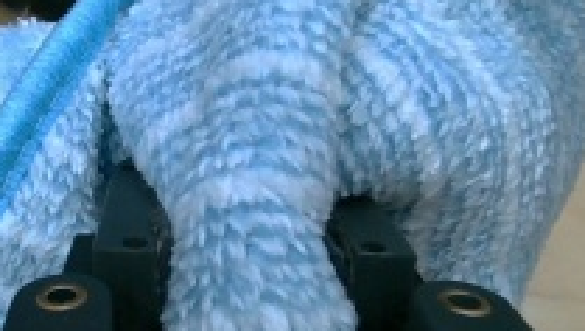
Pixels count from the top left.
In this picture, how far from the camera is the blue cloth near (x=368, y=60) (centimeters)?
9.0 cm

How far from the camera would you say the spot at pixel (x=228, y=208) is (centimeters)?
7.5 cm

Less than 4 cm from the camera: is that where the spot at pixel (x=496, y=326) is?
No

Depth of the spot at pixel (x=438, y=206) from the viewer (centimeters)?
9.8 cm

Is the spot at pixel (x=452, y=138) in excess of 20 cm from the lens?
No

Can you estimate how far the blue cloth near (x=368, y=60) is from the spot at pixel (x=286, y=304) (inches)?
1.5 in

